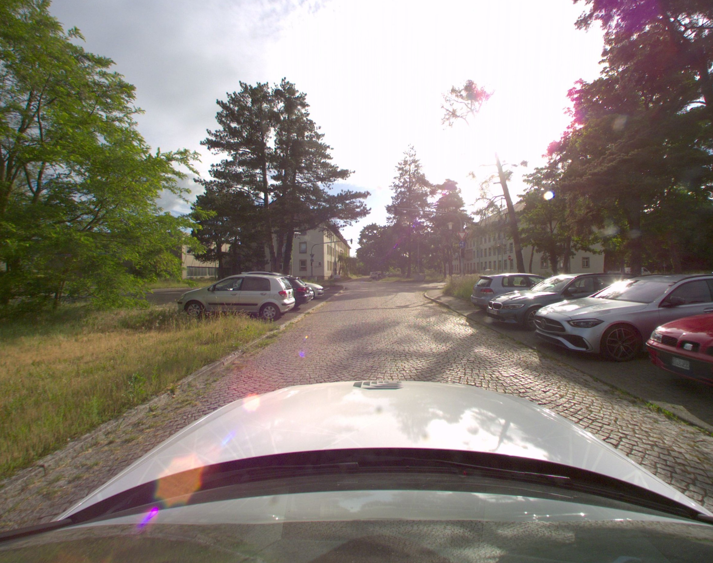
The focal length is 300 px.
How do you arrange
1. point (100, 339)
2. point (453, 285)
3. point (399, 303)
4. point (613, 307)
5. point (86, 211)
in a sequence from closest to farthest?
point (613, 307)
point (100, 339)
point (86, 211)
point (399, 303)
point (453, 285)

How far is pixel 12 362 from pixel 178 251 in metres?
5.41

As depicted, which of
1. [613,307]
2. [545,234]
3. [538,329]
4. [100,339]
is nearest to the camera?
[613,307]

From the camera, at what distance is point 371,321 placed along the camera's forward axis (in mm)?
9451

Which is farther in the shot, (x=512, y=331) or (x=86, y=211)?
(x=86, y=211)

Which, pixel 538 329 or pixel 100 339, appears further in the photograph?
pixel 100 339

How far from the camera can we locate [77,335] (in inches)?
294

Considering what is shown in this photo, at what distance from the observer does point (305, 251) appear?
205ft

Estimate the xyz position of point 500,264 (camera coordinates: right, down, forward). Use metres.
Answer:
(34.61, -3.99, 68.52)

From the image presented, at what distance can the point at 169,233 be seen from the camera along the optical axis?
30.0ft

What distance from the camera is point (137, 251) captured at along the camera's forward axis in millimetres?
10724

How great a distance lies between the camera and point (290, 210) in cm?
2759

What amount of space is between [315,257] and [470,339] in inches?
2120

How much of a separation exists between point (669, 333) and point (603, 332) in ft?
3.77

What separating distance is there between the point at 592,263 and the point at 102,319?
71986 millimetres

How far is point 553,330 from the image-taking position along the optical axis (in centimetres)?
559

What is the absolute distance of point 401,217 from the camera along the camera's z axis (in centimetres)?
5451

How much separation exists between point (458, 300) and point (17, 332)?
1524cm

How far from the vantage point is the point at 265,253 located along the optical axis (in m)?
59.8

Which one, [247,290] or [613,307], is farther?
[247,290]

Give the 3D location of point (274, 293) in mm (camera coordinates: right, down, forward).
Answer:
(-2715, 388, 10059)

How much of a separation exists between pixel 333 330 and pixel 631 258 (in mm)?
25404

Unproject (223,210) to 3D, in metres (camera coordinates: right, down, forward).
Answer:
(-10.68, -5.73, 24.28)
